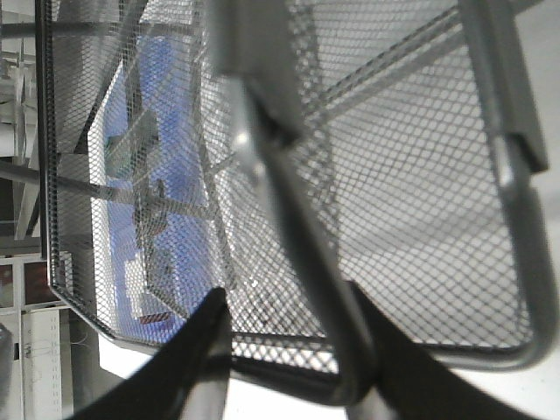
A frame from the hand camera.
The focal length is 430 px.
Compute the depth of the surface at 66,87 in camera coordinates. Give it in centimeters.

Maybe 28.7 cm.

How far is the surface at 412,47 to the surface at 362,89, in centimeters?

Around 3.4 cm, point to point.

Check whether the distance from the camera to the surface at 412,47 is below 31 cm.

Yes.

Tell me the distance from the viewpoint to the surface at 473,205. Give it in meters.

Estimated at 0.174 m.

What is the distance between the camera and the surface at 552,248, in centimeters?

Around 15.3 cm.

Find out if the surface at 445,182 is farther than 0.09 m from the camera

Yes.

